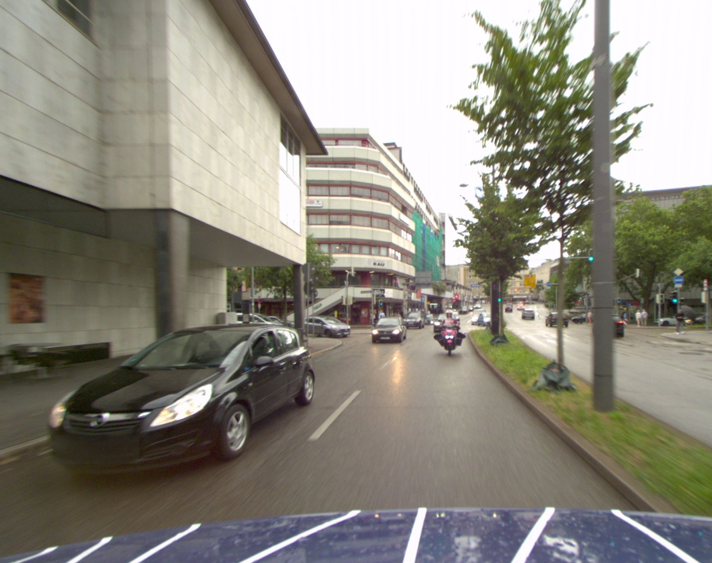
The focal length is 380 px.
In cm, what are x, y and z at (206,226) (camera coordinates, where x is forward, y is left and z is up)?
(1091, 371, 136)

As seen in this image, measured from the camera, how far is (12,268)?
1054 centimetres

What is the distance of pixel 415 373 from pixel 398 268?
1583 inches

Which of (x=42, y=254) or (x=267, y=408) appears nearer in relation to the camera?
(x=267, y=408)

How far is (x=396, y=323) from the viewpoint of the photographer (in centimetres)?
2197

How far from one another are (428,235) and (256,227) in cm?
6591

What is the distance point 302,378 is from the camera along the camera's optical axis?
652 cm

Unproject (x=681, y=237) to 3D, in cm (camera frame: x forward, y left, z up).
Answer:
(3717, -3656, 515)

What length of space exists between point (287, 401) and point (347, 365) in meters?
6.71

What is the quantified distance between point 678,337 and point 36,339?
28.8 m

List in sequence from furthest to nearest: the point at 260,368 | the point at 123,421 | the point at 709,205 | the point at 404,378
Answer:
the point at 709,205 > the point at 404,378 > the point at 260,368 > the point at 123,421

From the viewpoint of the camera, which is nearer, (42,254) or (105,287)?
(42,254)

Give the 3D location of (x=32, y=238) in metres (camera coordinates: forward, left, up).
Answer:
(11.06, 7.72, 0.94)

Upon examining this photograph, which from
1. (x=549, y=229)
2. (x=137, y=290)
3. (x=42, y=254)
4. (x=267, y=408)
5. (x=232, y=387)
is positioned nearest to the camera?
(x=232, y=387)

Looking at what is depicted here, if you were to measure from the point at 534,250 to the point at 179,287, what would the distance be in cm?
1150

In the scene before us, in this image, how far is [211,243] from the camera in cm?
1310

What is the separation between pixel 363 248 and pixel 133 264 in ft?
114

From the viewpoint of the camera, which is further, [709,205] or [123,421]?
[709,205]

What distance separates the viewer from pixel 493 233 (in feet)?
50.1

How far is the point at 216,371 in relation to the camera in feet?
20.0

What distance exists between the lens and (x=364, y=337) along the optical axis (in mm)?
25514

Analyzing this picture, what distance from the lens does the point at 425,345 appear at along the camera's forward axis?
59.9 ft

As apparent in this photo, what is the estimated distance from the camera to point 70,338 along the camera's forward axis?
11822 millimetres
